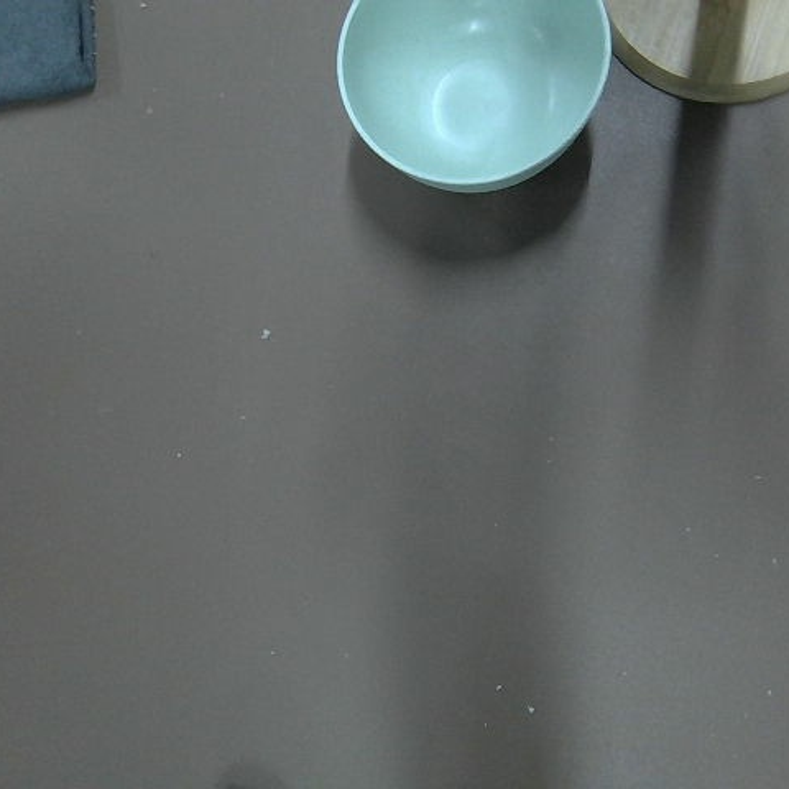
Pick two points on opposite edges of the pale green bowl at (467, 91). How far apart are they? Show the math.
Real size ≈ 12.5 cm
Edge pixels: (342, 96), (599, 96)
Size in pixels = 599 − 342 = 257 px
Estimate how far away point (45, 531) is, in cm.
43.5
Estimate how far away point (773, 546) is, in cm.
38.1
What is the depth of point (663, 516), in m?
0.390
